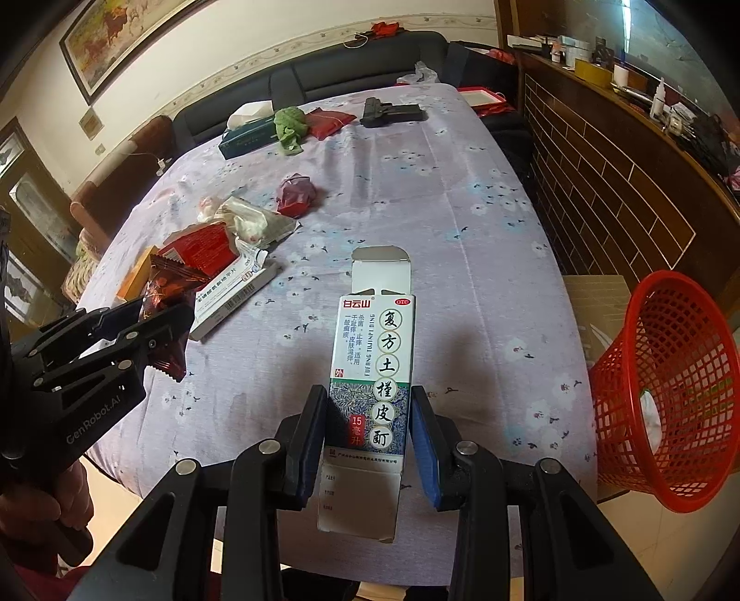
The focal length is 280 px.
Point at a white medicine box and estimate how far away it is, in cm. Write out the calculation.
Location: (370, 369)
Edge pixels: (328, 388), (410, 396)
Size in the image = sqrt((410 - 328)^2 + (396 - 388)^2) = 82 px
Real size: about 3.3 cm
Distance from the camera = focal length * real size / size in the image = 280 * 3.3 / 82 = 11.3 cm
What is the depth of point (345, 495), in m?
0.10
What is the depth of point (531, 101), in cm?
71.0
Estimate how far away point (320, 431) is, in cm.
9.8
